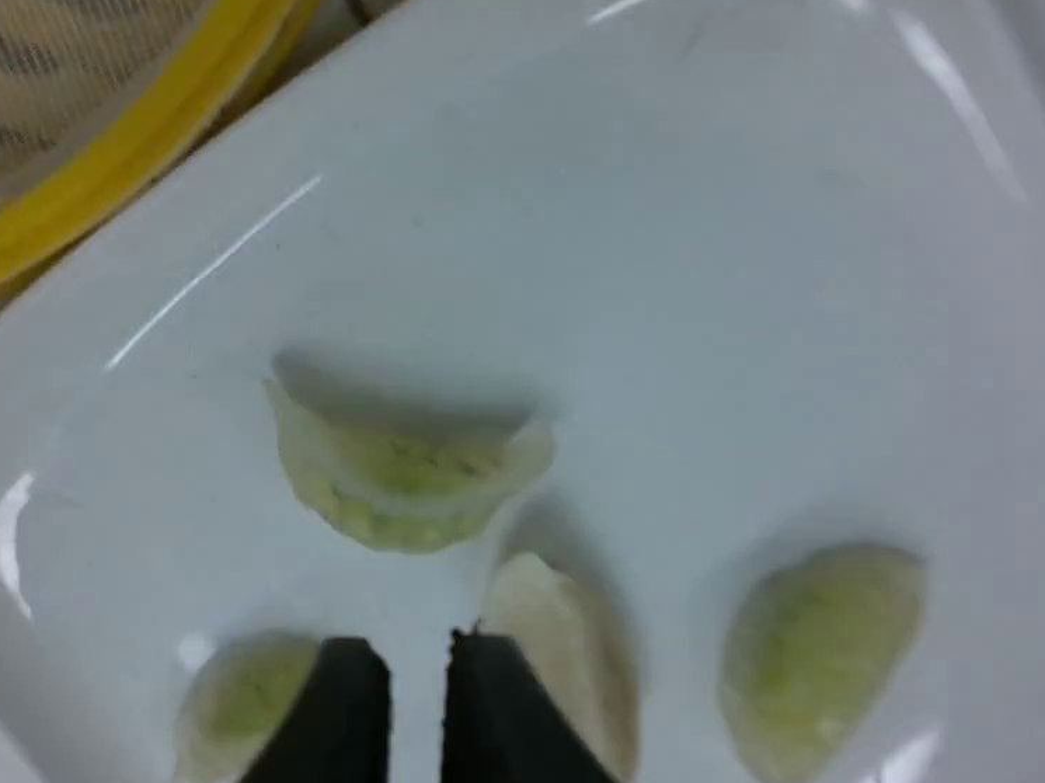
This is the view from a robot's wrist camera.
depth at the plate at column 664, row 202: 25 cm
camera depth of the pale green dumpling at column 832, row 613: 26 cm
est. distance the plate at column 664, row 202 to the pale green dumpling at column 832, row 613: 9 cm
